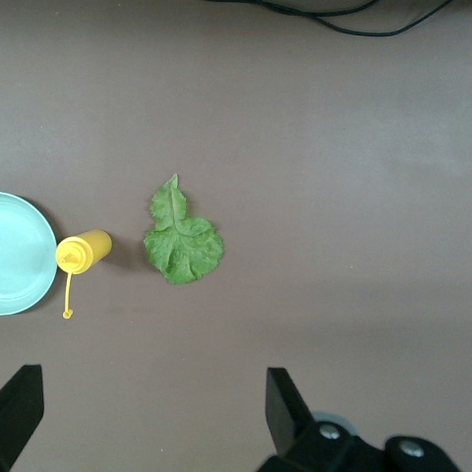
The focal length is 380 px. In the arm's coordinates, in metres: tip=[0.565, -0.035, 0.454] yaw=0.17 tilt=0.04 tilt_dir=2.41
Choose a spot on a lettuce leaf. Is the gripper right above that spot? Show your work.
Lettuce leaf: pixel (184, 246)
Where the gripper would land: (181, 251)
Gap right in the image ≈ 0.005 m
Gap up in the image ≈ 0.008 m
Image right, in the arm's axes = (cos(yaw), sin(yaw)) = (cos(0.17), sin(0.17)) = (0.986, 0.169)
Image up, in the arm's axes = (-sin(yaw), cos(yaw)) = (-0.169, 0.986)
Move = gap right · image right + gap up · image up = 0.005 · (0.986, 0.169) + 0.008 · (-0.169, 0.986) = (0.004, 0.009) m
New position = tip + move = (0.565, -0.035) + (0.004, 0.009) = (0.569, -0.026) m
Distance to move = √(0.004² + 0.009²) = 0.010 m
Lined up (within 0.02 m)? 0.010 < 0.02, so yes
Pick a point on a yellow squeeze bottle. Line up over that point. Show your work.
Yellow squeeze bottle: pixel (79, 251)
Where the gripper would land: (181, 251)
Gap right in the image ≈ -0.122 m
Gap up in the image ≈ 0.019 m
Image right, in the arm's axes = (cos(yaw), sin(yaw)) = (cos(0.17), sin(0.17)) = (0.986, 0.169)
Image up, in the arm's axes = (-sin(yaw), cos(yaw)) = (-0.169, 0.986)
Move = gap right · image right + gap up · image up = -0.122 · (0.986, 0.169) + 0.019 · (-0.169, 0.986) = (-0.124, -0.002) m
New position = tip + move = (0.565, -0.035) + (-0.124, -0.002) = (0.441, -0.037) m
Distance to move = √((-0.124)² + (-0.002)²) = 0.124 m
Lined up to begin with (within 0.02 m)? 0.124 ≥ 0.02, so no
